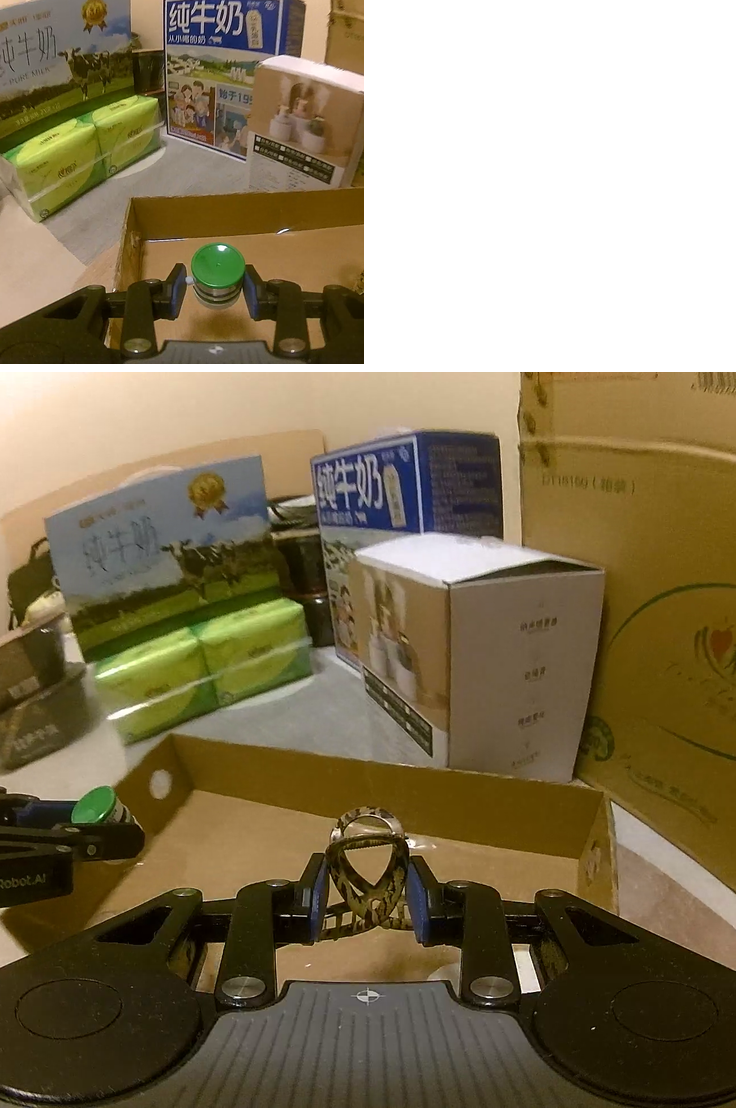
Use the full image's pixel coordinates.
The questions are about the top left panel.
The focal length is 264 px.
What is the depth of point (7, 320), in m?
0.189
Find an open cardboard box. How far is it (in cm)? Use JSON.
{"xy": [293, 201], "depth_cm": 27.7}
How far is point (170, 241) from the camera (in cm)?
29.0
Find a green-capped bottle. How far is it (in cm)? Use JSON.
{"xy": [218, 269], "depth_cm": 13.6}
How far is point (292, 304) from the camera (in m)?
0.084
